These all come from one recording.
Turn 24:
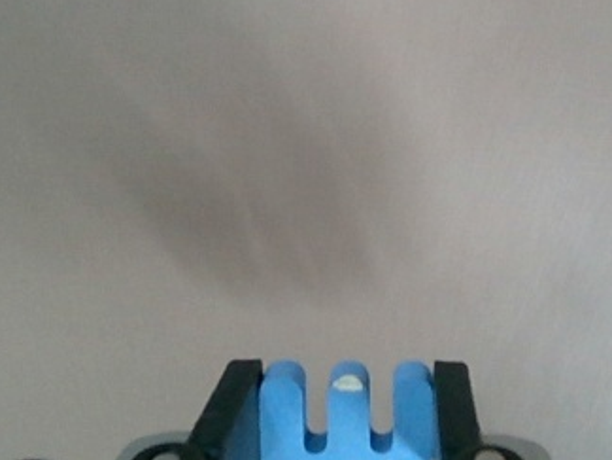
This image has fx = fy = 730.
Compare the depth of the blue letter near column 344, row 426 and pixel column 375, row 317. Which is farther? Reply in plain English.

Pixel column 375, row 317 is the more distant one.

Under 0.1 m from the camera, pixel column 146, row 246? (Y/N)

N

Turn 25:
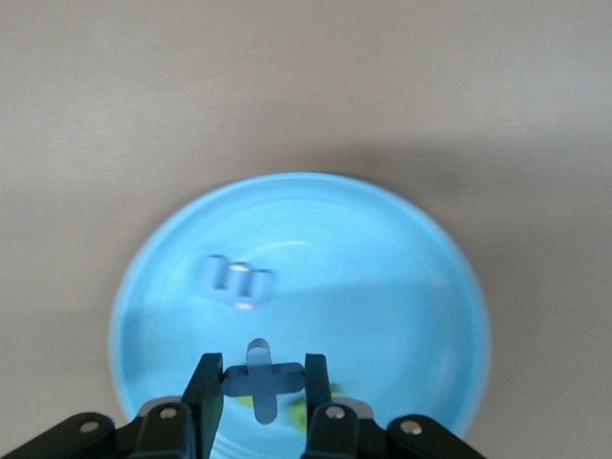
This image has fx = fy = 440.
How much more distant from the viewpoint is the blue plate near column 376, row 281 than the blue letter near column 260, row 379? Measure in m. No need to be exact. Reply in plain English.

Around 0.11 m deeper.

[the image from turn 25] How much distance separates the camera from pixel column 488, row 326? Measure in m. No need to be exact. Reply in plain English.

Around 0.27 m.

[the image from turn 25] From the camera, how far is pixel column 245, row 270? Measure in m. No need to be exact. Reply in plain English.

I'd estimate 0.25 m.

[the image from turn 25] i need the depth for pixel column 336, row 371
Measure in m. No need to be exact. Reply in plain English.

Approximately 0.26 m.

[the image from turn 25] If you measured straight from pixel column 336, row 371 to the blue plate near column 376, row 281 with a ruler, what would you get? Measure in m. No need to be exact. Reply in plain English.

About 0.06 m.

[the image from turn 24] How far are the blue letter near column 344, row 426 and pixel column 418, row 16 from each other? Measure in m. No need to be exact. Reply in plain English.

That's roughly 0.11 m.

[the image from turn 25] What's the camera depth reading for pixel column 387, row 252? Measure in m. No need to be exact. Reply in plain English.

Approximately 0.25 m.

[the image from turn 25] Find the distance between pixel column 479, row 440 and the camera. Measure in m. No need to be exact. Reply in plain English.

Estimated at 0.28 m.

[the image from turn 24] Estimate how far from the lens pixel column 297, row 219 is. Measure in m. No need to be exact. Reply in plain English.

Maybe 0.21 m.

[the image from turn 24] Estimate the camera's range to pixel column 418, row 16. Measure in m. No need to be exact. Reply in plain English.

Roughly 0.19 m.

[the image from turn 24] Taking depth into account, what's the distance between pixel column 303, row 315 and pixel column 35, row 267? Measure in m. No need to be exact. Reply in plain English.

Approximately 0.08 m.

